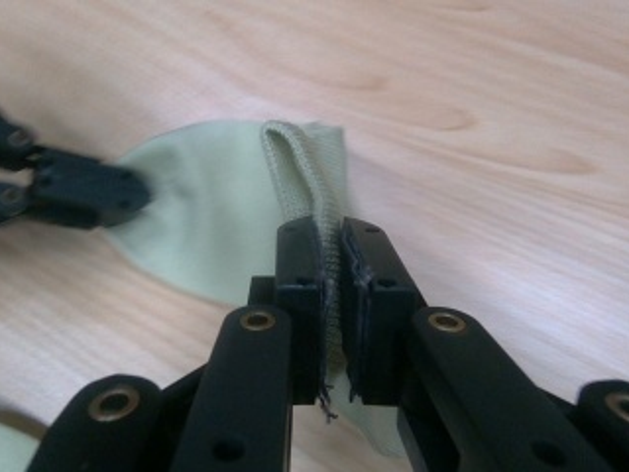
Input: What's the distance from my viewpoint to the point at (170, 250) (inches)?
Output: 6.6
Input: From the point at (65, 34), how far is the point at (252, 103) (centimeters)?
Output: 10.8
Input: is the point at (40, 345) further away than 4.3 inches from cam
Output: Yes.
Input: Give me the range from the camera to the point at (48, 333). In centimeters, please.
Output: 15.8
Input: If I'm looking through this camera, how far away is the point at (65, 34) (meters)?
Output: 0.208
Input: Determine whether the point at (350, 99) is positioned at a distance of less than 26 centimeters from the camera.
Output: Yes.
